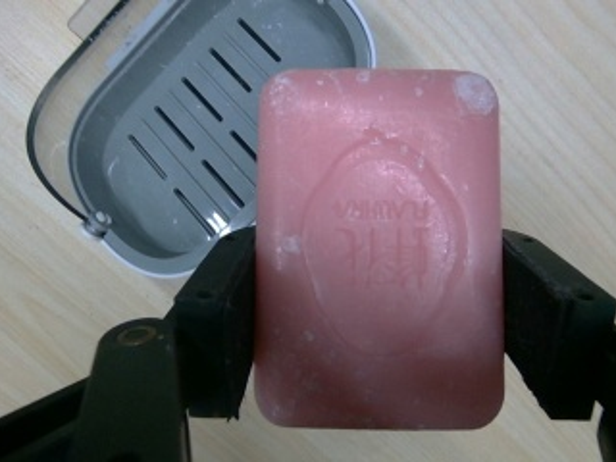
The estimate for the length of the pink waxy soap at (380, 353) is seventy-two millimetres.
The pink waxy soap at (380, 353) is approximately fifty millimetres in width.
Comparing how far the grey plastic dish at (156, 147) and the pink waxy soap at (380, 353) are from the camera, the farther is the grey plastic dish.
